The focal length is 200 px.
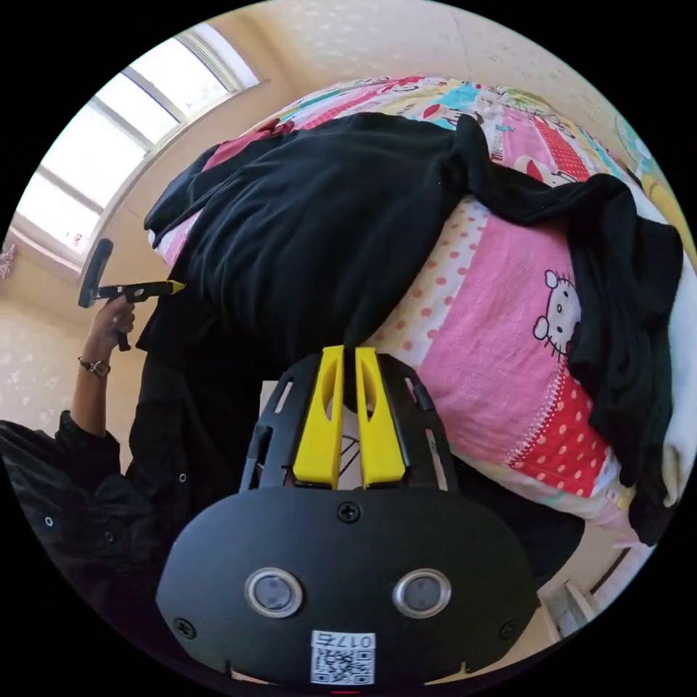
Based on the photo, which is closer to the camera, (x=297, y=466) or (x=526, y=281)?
(x=297, y=466)

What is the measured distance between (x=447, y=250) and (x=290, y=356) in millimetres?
211

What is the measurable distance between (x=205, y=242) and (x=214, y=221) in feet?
0.135

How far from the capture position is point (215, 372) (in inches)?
11.79

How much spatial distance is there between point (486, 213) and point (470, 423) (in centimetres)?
23.4

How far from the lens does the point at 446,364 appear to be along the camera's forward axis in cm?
16.3

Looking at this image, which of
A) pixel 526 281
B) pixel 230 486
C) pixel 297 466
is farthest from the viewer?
pixel 230 486

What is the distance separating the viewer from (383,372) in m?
0.100

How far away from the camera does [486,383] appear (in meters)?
0.147

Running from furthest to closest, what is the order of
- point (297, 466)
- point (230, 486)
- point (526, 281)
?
point (230, 486) > point (526, 281) > point (297, 466)

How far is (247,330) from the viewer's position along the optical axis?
0.899 ft

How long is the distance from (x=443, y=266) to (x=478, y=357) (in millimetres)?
92

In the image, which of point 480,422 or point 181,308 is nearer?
point 480,422

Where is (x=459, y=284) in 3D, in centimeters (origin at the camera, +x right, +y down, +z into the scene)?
(10.0, -6.7, 16.5)

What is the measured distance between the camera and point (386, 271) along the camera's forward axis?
0.186 meters

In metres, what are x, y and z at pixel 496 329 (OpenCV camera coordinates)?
(0.125, -0.023, 0.147)

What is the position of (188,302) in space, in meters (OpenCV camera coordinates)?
(-0.293, -0.099, 0.294)

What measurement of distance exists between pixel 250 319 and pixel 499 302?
28.6 cm

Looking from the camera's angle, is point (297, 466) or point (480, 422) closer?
point (297, 466)

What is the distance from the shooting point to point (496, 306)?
15.0 centimetres

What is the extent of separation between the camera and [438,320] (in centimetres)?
16.8

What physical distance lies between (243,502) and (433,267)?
0.705 feet

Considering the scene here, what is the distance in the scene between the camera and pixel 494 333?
147 mm
